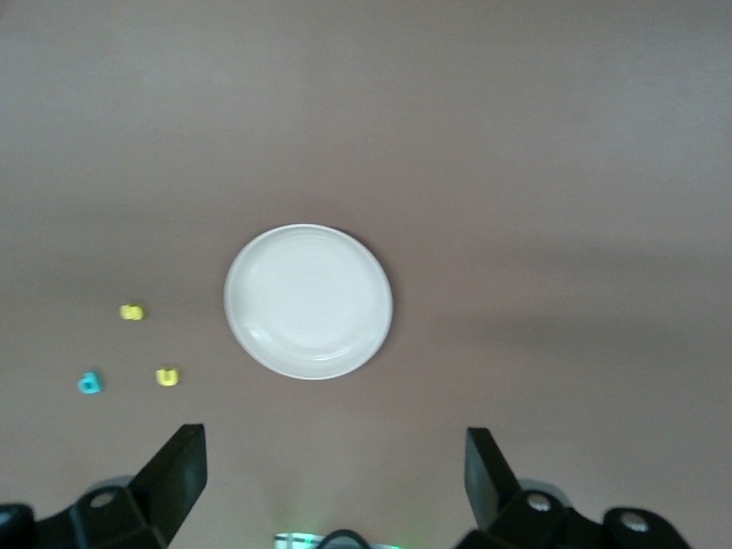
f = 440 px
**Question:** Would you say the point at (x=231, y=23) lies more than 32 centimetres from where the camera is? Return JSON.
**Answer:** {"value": true}

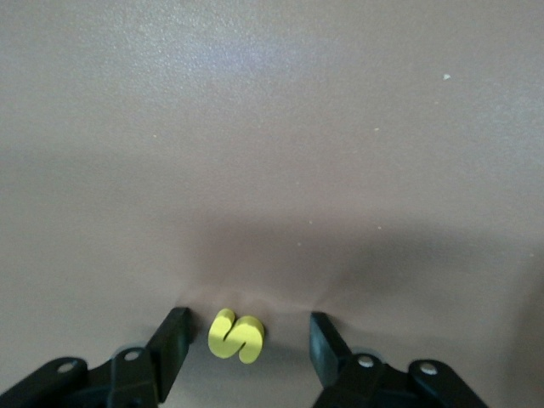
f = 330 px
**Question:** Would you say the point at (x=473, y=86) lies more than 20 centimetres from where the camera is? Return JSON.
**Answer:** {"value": false}

